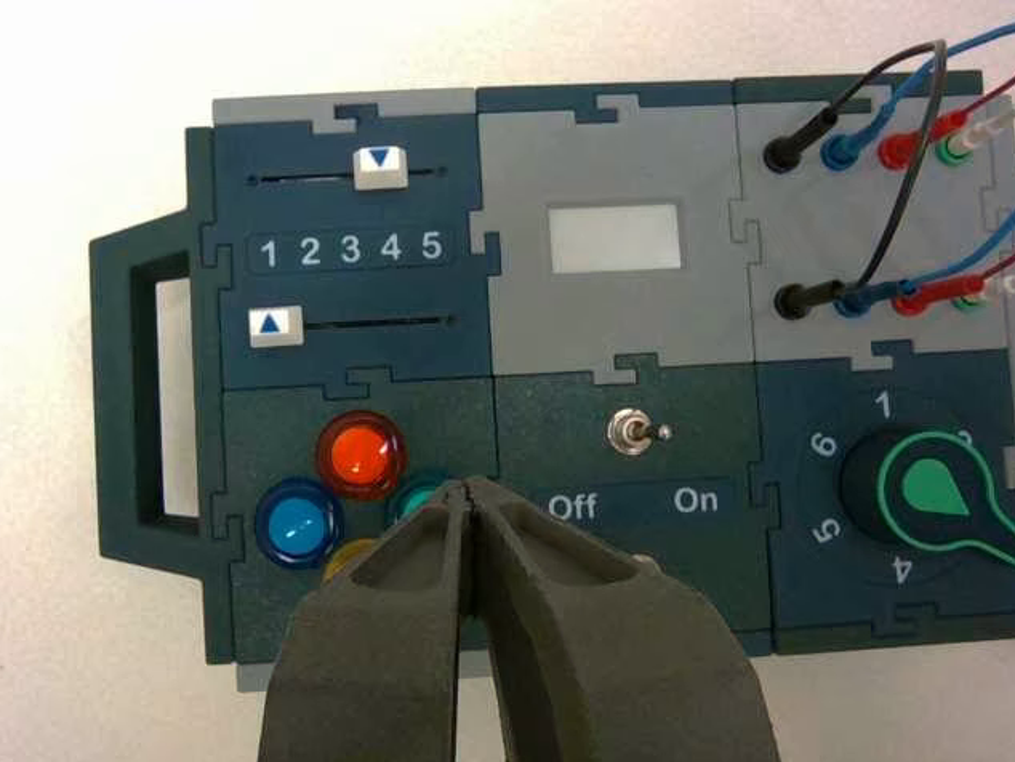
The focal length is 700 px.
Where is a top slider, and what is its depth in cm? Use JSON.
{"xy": [378, 167], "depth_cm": 24.6}
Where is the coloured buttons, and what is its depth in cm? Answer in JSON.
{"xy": [362, 453], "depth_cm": 24.4}
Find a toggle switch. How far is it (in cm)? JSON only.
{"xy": [628, 433], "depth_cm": 25.6}
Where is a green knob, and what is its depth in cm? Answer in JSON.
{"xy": [937, 493], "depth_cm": 23.7}
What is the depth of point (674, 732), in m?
0.069
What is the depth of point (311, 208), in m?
0.256
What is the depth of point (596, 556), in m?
0.097
